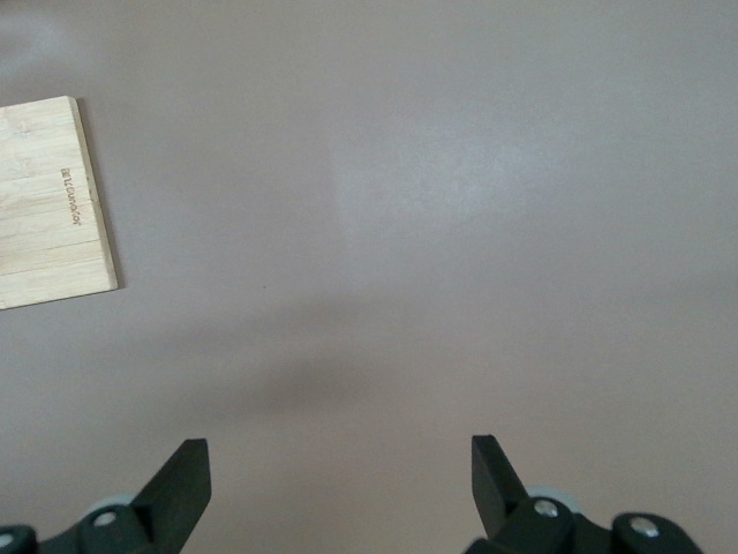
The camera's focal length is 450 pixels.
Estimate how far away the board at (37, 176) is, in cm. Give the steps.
Physical size ≈ 23.4 cm
Endpoints: (25, 104), (59, 299)
Size in the image = √((59 − 25)² + (299 − 104)²) = 198 px
Depth = focal length × physical size / size in the image = 450 × 23.4 / 198 = 53.2 cm
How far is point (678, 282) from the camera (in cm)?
54.8
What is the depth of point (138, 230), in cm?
55.3
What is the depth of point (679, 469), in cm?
57.1
